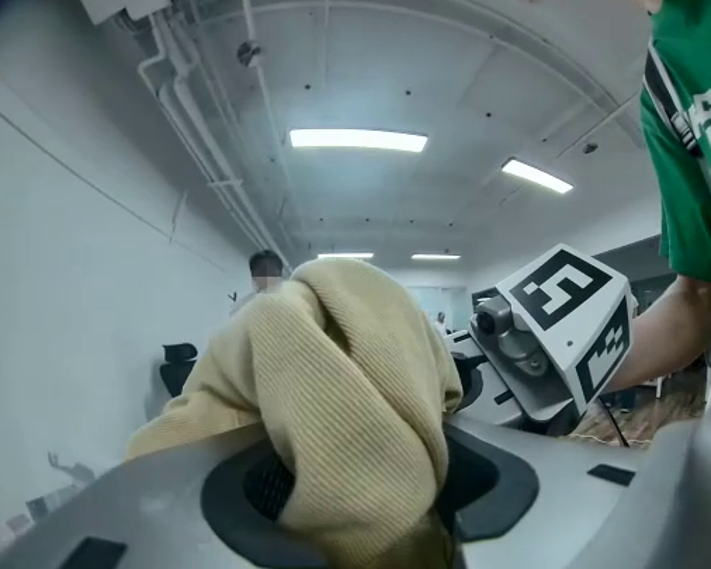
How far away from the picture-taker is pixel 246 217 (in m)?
2.720

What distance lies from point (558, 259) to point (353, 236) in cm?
530.1

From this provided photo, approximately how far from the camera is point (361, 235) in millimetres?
5309

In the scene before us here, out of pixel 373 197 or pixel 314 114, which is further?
pixel 373 197

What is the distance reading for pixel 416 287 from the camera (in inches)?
230.31

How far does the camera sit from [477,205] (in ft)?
13.274

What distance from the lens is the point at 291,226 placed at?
15.586 feet

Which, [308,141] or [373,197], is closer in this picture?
[308,141]

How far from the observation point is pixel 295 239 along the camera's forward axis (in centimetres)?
523.0

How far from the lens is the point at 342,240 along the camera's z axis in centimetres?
537.6

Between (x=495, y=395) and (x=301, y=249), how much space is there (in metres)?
5.769

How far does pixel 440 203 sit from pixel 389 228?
141.8 cm

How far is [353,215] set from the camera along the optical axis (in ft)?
15.434

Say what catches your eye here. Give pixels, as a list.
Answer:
- tan garment (349,413)

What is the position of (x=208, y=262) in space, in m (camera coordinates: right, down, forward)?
(-1.910, -0.329, 2.497)

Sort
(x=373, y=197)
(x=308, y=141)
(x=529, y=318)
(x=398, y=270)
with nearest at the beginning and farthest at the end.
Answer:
(x=529, y=318) → (x=308, y=141) → (x=373, y=197) → (x=398, y=270)

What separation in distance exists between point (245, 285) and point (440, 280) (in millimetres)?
4997

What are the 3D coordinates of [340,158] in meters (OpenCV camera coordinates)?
(-0.234, -1.916, 3.015)
